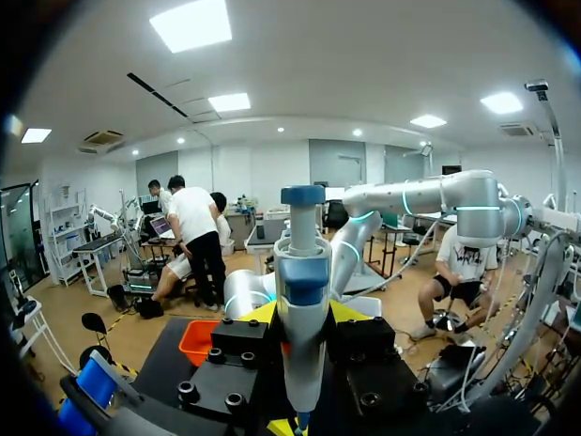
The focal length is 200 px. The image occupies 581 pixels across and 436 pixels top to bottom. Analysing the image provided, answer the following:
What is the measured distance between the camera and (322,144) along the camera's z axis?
524.7cm

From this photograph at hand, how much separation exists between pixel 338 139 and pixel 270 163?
2032mm

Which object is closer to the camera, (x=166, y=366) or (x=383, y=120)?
(x=166, y=366)

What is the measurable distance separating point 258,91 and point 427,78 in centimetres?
229.7

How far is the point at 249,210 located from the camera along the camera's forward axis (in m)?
3.98

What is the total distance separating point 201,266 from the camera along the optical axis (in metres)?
1.89

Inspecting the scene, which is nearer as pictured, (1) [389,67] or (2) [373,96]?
(1) [389,67]

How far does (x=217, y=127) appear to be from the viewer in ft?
11.50

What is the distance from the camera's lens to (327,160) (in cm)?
533.0

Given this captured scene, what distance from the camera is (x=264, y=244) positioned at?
177.3 cm

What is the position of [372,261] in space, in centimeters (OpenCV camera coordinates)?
(131.4, 69.9, 297.5)

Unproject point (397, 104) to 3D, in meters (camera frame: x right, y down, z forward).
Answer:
(1.765, -1.950, 2.621)

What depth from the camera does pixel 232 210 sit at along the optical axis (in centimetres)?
401.2

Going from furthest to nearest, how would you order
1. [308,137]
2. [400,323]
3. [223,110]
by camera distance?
1. [308,137]
2. [223,110]
3. [400,323]

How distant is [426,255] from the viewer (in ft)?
10.30

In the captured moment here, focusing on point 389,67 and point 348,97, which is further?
point 348,97

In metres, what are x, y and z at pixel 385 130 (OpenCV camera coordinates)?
(2.150, -2.063, 3.918)

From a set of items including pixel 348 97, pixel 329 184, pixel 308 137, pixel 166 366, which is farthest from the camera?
pixel 329 184

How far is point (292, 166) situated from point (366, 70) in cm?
359.3

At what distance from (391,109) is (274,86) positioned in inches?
83.04

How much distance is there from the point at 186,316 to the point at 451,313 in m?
2.84

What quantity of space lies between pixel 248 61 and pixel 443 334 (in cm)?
332.9

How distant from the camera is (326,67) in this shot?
1.80 metres
